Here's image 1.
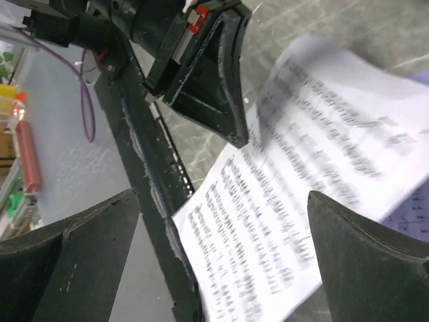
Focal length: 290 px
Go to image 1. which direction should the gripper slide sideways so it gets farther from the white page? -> left
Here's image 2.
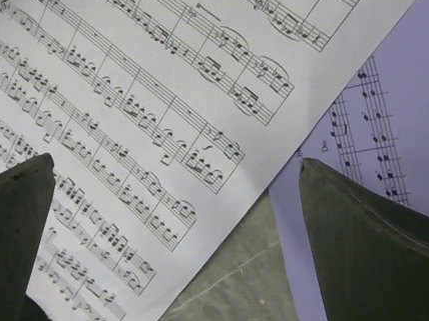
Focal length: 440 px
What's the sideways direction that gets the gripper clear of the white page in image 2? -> right
